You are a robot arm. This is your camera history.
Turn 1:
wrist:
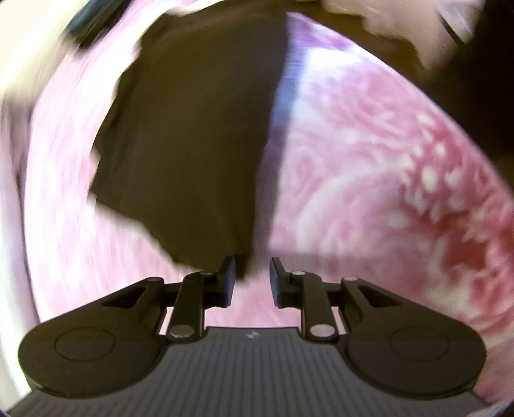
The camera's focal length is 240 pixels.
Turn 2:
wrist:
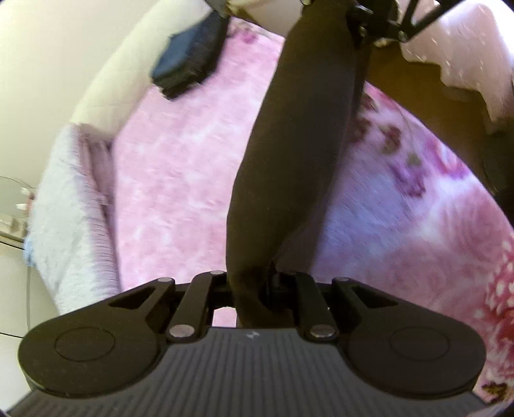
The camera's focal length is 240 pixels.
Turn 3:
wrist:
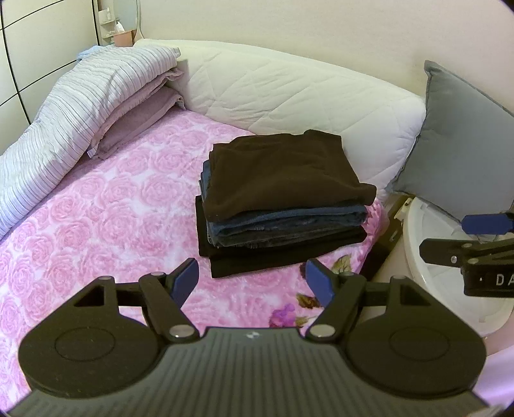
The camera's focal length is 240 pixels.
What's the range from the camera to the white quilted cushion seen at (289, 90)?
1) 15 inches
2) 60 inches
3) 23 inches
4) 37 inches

3)

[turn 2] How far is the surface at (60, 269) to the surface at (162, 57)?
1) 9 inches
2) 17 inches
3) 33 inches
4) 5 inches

3)

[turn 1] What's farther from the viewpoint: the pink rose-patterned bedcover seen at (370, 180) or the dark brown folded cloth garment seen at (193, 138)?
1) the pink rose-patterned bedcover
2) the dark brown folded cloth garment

2)

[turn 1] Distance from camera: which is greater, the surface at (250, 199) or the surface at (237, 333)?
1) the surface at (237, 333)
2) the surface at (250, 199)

2)

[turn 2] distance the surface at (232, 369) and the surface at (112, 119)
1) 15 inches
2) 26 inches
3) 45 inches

3)

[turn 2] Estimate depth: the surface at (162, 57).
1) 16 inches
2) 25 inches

2)

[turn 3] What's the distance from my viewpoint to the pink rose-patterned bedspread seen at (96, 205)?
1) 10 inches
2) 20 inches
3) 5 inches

2)

